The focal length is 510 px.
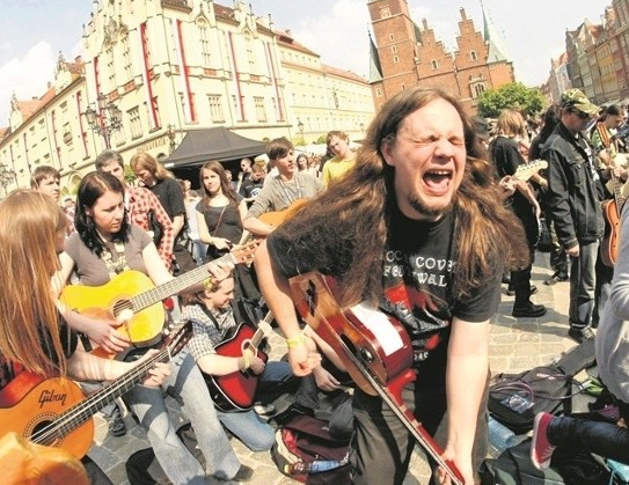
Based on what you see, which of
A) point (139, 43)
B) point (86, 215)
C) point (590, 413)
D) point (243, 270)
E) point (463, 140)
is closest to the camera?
point (463, 140)

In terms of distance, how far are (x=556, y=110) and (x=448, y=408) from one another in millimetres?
3935

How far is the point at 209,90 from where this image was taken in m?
45.8

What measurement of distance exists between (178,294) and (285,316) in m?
2.35

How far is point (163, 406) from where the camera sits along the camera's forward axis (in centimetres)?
353

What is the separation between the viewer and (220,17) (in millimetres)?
48462

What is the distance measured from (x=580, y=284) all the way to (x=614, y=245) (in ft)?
2.46

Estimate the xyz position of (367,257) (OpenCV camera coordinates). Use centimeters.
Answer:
(23, 6, 219)

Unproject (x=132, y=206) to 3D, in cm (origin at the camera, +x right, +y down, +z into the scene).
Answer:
(-205, -41, 575)

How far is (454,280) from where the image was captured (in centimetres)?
221

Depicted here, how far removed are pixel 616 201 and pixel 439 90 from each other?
3.22 m

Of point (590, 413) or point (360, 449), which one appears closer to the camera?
point (360, 449)

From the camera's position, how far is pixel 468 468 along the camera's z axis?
7.19 feet

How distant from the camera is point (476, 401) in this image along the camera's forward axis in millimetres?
2282

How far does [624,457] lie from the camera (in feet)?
8.99

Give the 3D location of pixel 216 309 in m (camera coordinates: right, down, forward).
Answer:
(-0.88, 0.59, 4.60)

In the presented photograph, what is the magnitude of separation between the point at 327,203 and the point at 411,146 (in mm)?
467

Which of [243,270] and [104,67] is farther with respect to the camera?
[104,67]

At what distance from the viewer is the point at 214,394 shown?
416cm

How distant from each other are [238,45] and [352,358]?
52919 millimetres

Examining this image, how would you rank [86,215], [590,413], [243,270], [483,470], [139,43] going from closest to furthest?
1. [483,470]
2. [590,413]
3. [86,215]
4. [243,270]
5. [139,43]

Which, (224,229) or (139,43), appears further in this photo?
(139,43)

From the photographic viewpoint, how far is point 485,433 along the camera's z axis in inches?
103
